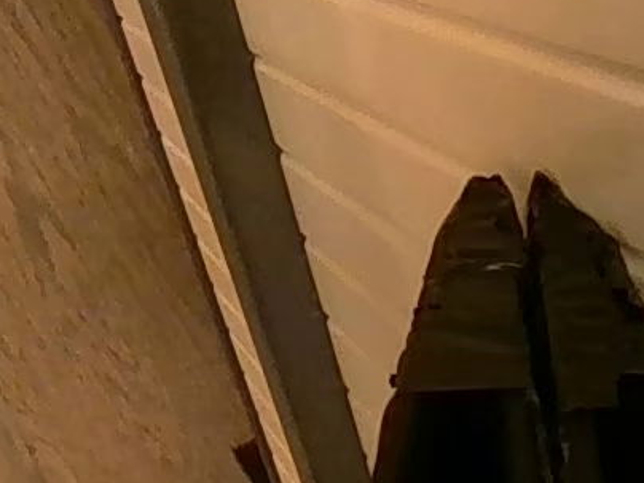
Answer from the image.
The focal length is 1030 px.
Say how much deeper the surface at 74,373 sits than the surface at 329,102. Answer in a sentence. The surface at 74,373 is farther by 13.0 inches.
Range to the surface at 190,440? Answer in a sentence. I'd say 22.6 inches.
What's the depth of the surface at 212,5 in this frame? Tell me briefly. Roughly 9.0 inches from the viewpoint.
how far the surface at 86,466 from the surface at 26,375
Answer in a sentence. The distance is about 2.5 inches.
how much deeper in the frame is the surface at 26,375 than the surface at 593,88
Answer in a sentence. My estimate is 15.7 inches.
What's the range from the camera to the surface at 86,466? Answer in a sentence. It's roughly 21.8 inches from the lens.
